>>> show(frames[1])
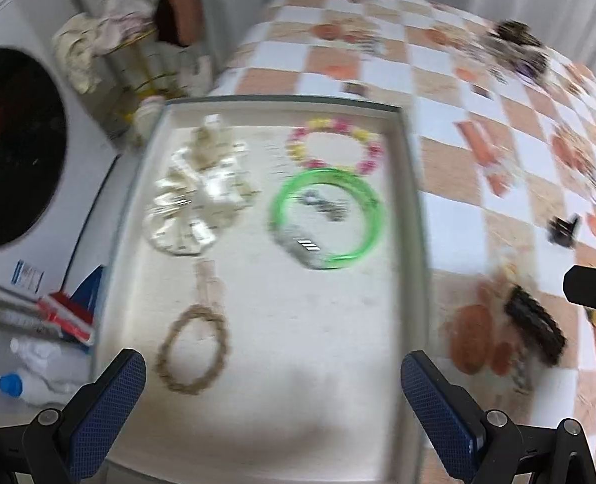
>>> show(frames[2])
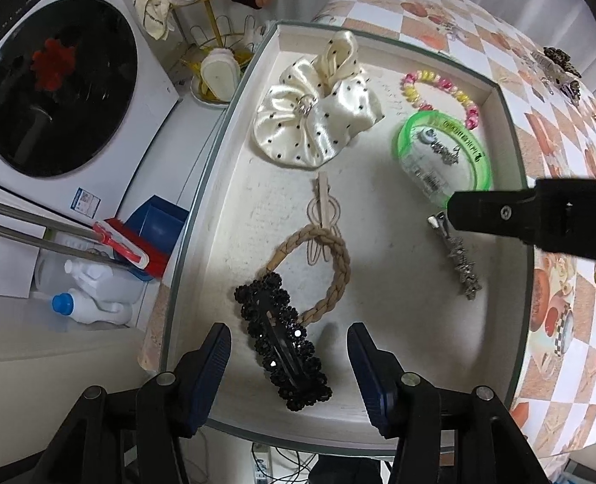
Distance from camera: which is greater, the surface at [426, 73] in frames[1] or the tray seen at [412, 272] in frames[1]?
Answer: The surface at [426, 73] in frames[1]
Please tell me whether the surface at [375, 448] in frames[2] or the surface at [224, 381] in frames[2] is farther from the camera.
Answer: The surface at [224, 381] in frames[2]
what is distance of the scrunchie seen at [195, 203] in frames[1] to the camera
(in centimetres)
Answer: 19.8 centimeters
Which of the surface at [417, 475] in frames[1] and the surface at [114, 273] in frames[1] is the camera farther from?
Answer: The surface at [114, 273] in frames[1]
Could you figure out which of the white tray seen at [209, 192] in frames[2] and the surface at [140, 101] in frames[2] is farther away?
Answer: The surface at [140, 101] in frames[2]
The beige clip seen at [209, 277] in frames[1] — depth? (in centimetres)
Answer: 21.0 centimeters
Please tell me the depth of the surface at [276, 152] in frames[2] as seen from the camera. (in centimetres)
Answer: 16.0 centimeters
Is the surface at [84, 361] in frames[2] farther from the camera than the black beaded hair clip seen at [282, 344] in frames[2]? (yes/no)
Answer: Yes
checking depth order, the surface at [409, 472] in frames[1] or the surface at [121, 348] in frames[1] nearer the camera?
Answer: The surface at [409, 472] in frames[1]
